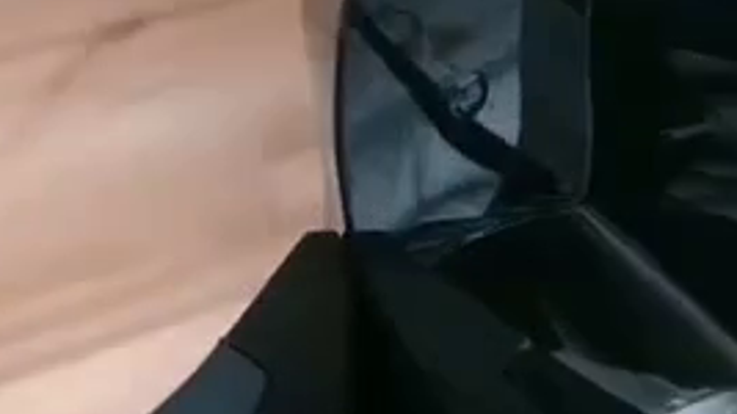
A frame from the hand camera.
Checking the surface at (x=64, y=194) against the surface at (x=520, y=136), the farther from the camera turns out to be the surface at (x=64, y=194).
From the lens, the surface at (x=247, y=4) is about 13.9 inches away.
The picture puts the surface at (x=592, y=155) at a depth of 6.2 inches.
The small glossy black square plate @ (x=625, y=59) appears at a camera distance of 6.1 inches.
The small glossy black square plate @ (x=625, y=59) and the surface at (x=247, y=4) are 8.9 inches apart.
